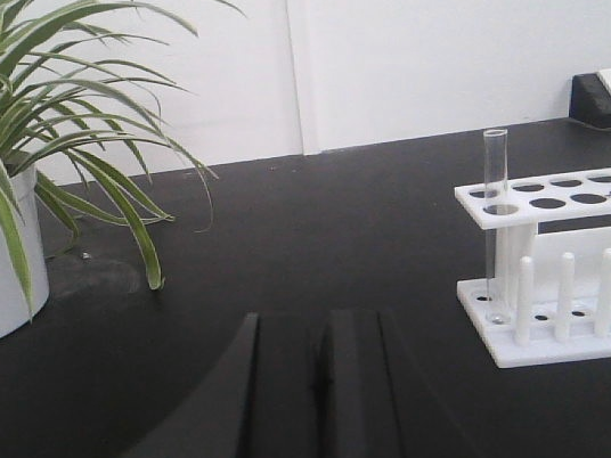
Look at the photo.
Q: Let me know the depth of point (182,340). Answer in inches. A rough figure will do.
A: 17 in.
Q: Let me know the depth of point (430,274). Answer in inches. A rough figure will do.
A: 20 in.
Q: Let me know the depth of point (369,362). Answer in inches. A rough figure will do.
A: 4 in.
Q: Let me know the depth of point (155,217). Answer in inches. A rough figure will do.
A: 27 in.
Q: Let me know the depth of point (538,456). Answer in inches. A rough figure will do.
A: 12 in.
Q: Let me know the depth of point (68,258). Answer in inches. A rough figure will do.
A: 24 in.
